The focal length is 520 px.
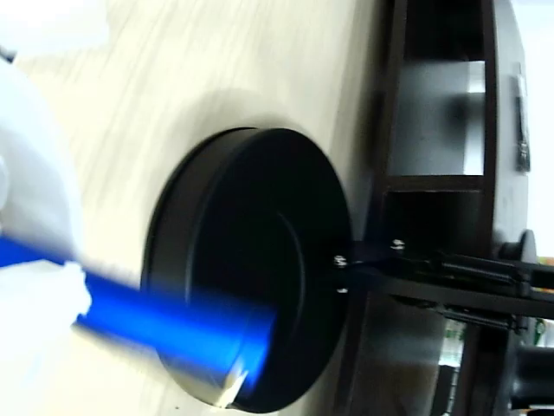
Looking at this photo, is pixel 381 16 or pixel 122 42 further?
pixel 381 16

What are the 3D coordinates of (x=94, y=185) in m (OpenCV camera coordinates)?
(-0.084, -0.014, 0.196)

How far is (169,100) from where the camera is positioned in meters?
0.228

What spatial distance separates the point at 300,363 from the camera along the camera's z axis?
298mm

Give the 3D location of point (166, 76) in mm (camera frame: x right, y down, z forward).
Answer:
(-63, -67, 225)

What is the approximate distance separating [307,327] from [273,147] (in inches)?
4.44

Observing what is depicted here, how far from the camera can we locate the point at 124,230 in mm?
210

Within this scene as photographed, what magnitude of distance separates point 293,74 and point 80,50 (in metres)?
0.159

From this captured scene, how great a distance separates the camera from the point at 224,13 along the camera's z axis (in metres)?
0.256

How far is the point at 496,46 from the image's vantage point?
12.59 inches

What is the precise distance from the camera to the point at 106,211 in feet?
0.663

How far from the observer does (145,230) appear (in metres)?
0.221

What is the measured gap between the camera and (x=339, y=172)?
0.366 metres

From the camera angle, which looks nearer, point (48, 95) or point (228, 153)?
point (48, 95)

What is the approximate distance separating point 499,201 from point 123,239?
0.215m

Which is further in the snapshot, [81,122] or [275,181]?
[275,181]

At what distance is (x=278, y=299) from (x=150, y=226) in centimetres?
9.9
